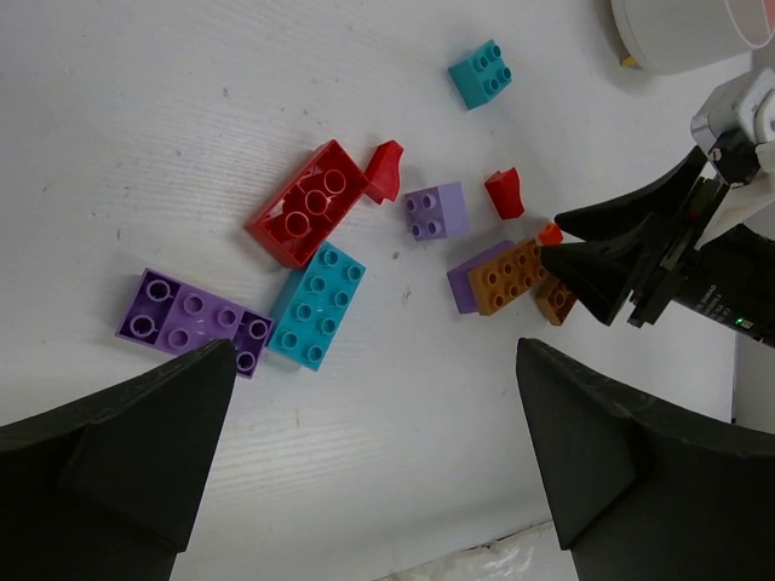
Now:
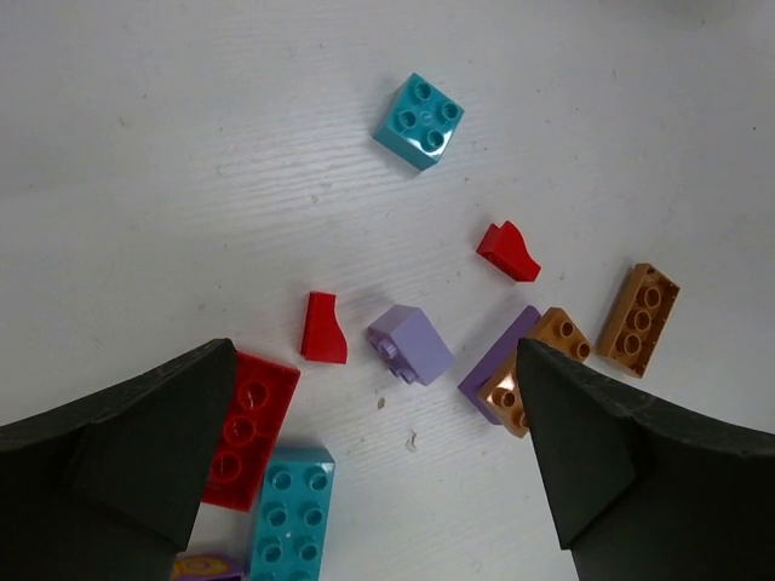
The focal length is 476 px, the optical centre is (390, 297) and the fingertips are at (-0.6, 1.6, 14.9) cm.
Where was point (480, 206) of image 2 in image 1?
[495, 155]
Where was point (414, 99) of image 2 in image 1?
[489, 54]
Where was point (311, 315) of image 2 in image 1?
[383, 155]
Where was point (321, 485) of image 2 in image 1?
[355, 276]
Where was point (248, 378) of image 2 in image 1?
[335, 167]
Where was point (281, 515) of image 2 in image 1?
[321, 283]
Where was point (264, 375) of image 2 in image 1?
[346, 171]
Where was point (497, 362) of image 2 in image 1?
[481, 261]
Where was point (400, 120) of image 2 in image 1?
[478, 61]
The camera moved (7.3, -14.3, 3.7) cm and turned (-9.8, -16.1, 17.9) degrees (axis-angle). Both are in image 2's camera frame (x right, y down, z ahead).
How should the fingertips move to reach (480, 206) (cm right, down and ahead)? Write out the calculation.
Same point in image 1: (495, 155)
Lens distortion: small
Corrected for the turn = (495, 155) rotated by (9.8, 16.1, -17.9) degrees = (587, -13)
Shift in y = -13 − 206 = -219 px
Pixels from centre = -13 − 297 = -310 px
Depth = (focal length × move down − pixels from centre × move ahead) / shift = (476 × (-14.3) − (-310) × 3.7) / (-219) = (-6806.8 − (-1147)) / (-219) = -5659.8 / (-219) = 25.8 cm
Right of the camera = (x − centre x) × depth / focal length = (480 − 390) × 25.8 / 476 = 4.9 cm
Down from the camera = (y − centre y) × depth / focal length = (206 − 297) × 25.8 / 476 = -4.9 cm
From the fingertips = (right, down, depth) − fingertips = (4.9, -4.9, 25.8) − (-0.6, 1.6, 14.9) = (5.5, -6.5, 10.9) cm
Between the fingers? no
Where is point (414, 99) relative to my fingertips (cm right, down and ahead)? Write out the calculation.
Same point in image 1: (489, 54)
Lens distortion: small
Corrected for the turn = (489, 54) rotated by (9.8, 16.1, -17.9) degrees = (546, -134)
Shift in y = -134 − 99 = -233 px
Pixels from centre = -134 − 297 = -431 px
Depth = (focal length × move down − pixels from centre × move ahead) / shift = (476 × (-14.3) − (-431) × 3.7) / (-233) = (-6806.8 − (-1594.7)) / (-233) = -5212.1 / (-233) = 22.4 cm
Right of the camera = (x − centre x) × depth / focal length = (414 − 390) × 22.4 / 476 = 1.1 cm
Down from the camera = (y − centre y) × depth / focal length = (99 − 297) × 22.4 / 476 = -9.3 cm
From the fingertips = (right, down, depth) − fingertips = (1.1, -9.3, 22.4) − (-0.6, 1.6, 14.9) = (1.7, -10.9, 7.5) cm
Between the fingers? no
